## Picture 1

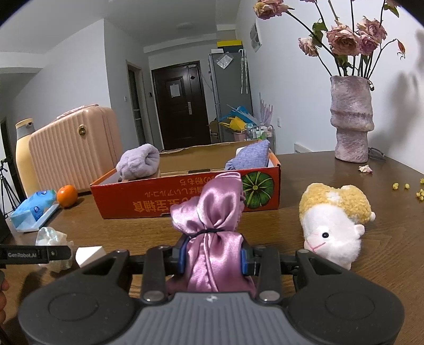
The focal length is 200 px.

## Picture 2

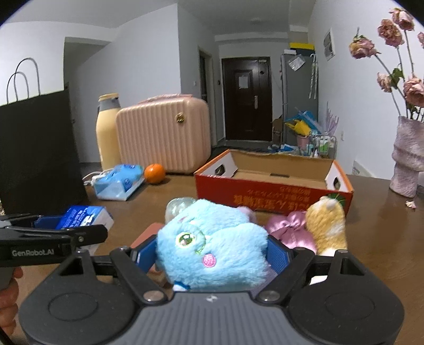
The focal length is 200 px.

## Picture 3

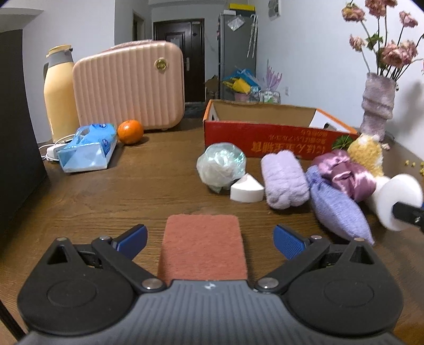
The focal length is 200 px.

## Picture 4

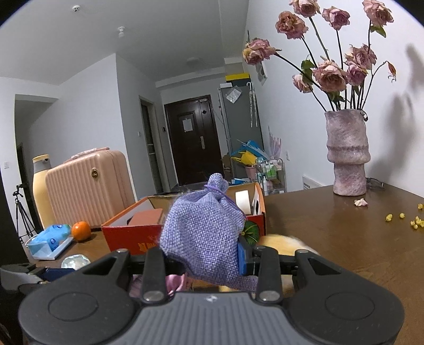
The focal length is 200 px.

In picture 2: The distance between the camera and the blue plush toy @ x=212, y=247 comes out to 4.6 inches.
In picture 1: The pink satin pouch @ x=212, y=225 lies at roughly 4.9 inches from the camera.
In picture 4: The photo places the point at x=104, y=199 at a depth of 20.4 inches.
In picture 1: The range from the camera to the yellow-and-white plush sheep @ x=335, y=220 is 6.7 inches.
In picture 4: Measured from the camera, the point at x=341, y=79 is 11.1 inches away.
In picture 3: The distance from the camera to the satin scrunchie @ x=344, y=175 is 7.9 inches.
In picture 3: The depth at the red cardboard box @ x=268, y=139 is 13.8 inches.
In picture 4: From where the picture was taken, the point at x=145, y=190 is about 125.5 inches away.
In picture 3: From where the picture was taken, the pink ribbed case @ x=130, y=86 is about 16.9 inches away.
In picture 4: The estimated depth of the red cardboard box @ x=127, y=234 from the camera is 13.9 inches.
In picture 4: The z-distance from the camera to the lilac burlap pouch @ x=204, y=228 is 4.9 inches.
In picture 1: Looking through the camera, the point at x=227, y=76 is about 102.9 inches away.
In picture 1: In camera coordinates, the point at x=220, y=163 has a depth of 20.0 inches.
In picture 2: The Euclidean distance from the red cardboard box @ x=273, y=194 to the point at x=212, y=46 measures 182.6 inches.
